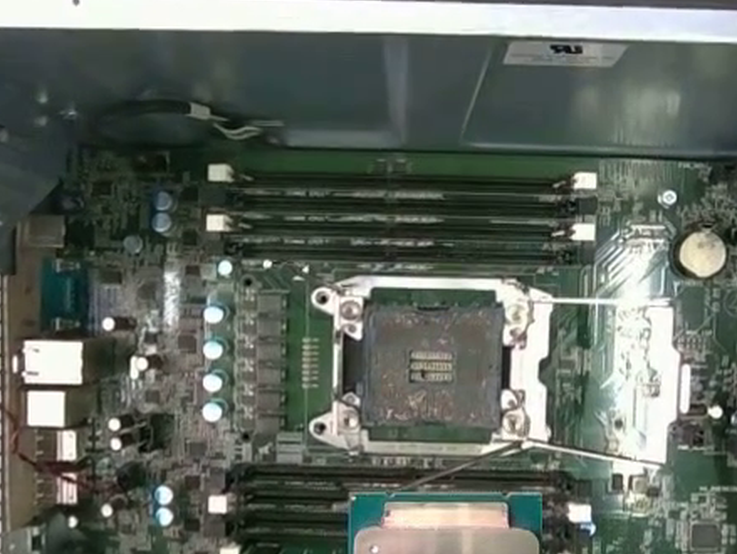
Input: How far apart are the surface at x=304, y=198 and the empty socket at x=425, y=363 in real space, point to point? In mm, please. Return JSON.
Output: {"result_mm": 86}
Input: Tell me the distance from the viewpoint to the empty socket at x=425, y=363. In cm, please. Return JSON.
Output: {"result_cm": 28.0}
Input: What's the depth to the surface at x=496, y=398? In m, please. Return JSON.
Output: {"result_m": 0.276}
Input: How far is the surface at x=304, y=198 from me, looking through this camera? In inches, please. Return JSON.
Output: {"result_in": 11.2}
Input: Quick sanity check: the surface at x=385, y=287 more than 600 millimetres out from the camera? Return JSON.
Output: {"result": false}
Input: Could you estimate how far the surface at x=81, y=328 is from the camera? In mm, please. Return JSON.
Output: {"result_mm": 288}
